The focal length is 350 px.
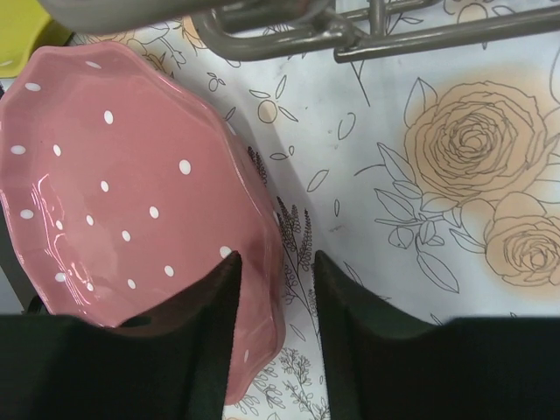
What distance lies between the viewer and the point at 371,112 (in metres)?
0.123

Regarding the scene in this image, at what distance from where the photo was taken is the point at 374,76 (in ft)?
0.391

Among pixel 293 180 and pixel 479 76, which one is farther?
pixel 293 180

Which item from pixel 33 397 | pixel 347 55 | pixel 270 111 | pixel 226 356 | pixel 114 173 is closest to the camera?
pixel 33 397

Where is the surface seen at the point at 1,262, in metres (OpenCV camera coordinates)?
(-0.240, 0.042, 0.293)

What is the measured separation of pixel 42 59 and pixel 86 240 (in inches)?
4.06

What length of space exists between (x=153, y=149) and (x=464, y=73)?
13.1 cm

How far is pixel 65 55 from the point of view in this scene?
14.8 centimetres

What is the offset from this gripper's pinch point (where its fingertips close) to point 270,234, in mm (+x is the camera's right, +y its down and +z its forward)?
(-2, -11, -14)

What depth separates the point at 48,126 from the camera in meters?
0.189

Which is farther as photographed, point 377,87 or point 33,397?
point 377,87

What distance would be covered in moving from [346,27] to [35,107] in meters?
0.185

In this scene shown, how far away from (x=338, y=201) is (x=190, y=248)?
0.080 m

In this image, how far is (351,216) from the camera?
5.48 inches

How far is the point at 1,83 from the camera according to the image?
213mm

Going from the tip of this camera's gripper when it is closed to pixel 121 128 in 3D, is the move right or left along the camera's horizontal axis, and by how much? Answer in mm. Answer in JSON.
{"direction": "left", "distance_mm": 77}

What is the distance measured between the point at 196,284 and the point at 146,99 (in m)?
0.097

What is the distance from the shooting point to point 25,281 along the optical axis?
0.283 meters

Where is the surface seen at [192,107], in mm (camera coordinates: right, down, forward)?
(-35, -43, 137)

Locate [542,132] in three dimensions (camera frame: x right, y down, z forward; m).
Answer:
(0.080, -0.025, 0.104)

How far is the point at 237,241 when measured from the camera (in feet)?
0.518

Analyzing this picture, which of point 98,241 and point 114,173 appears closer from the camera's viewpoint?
point 114,173

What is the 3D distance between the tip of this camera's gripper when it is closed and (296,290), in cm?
2.4

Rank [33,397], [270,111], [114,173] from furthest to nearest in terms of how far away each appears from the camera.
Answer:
[114,173] → [270,111] → [33,397]

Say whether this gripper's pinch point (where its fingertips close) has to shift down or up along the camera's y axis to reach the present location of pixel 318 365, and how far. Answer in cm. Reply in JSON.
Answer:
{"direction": "down", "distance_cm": 5.7}

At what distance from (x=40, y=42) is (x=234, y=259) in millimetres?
148

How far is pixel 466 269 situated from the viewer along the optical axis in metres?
0.126
